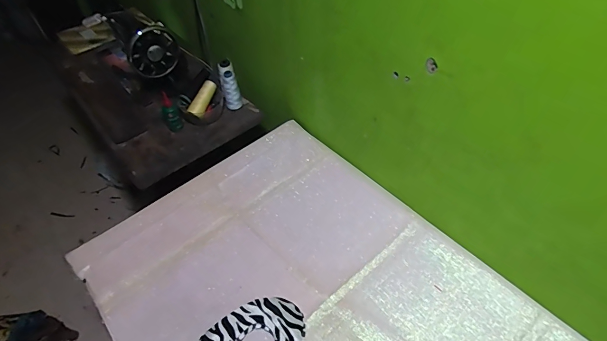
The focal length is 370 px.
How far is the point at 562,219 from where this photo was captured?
54.7cm

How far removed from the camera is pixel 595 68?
42.1cm

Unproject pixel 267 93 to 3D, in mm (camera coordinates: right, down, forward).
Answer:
(-100, -216, 1021)

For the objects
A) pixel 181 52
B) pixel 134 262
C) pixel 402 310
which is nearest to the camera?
pixel 402 310

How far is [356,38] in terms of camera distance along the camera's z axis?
705mm

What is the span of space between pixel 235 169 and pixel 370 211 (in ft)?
1.103

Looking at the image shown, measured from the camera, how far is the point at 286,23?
84.8cm

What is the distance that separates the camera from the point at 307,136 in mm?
983

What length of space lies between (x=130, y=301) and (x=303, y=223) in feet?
1.224

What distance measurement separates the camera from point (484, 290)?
0.690 meters

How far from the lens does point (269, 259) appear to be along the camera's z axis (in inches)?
29.10

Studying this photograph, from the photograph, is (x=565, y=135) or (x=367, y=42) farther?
(x=367, y=42)

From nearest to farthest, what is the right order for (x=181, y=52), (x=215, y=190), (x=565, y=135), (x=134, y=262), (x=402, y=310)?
(x=565, y=135), (x=402, y=310), (x=134, y=262), (x=215, y=190), (x=181, y=52)

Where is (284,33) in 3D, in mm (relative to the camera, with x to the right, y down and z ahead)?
(-46, -323, 867)

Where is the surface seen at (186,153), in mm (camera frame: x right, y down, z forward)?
(-311, -46, 967)

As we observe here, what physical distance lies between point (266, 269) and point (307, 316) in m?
0.117

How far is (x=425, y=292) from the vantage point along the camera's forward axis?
0.689 metres

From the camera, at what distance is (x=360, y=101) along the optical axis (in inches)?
30.73

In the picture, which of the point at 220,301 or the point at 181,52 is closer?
the point at 220,301

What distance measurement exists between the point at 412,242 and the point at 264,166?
38.4 centimetres

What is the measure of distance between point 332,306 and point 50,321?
3.635ft

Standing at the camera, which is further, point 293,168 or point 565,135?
point 293,168

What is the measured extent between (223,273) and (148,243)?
0.605 feet
